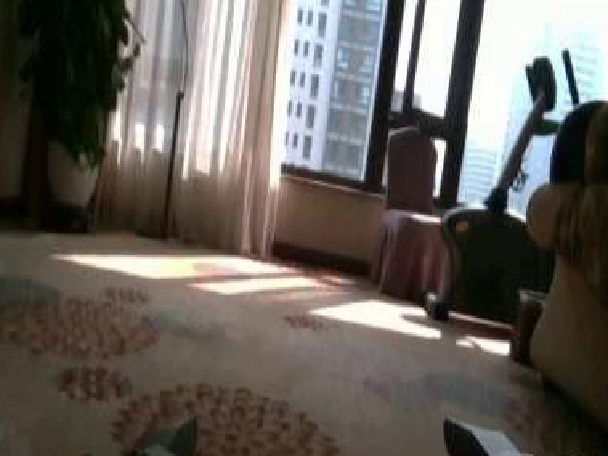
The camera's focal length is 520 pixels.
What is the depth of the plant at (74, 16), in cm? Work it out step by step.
Real size: about 63.8 cm
Edge pixels: (19, 21), (129, 13)
Size in the image = sqrt((129 - 19)^2 + (21 - 13)^2) = 110 px
Depth = focal length * real size / size in the image = 520 * 63.8 / 110 = 301.6 cm
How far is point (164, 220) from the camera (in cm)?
383.6
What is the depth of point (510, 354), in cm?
258.4
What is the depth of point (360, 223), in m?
3.970
